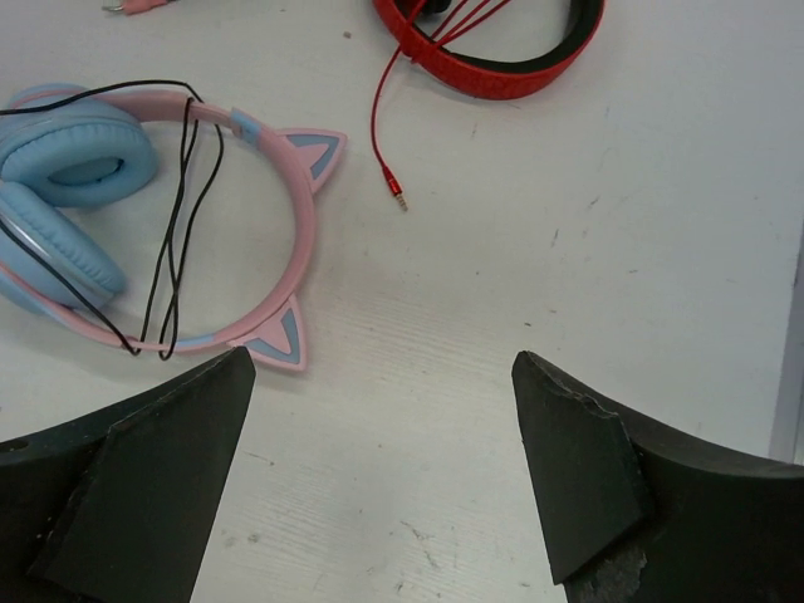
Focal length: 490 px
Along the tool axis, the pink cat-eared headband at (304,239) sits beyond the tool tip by 16.7 centimetres.
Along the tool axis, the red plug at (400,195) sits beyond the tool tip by 21.3 centimetres.
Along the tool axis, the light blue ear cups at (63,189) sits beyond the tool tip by 17.6 centimetres.
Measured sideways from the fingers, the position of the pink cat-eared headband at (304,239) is 6.1 centimetres left.
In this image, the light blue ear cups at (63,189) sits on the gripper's left.
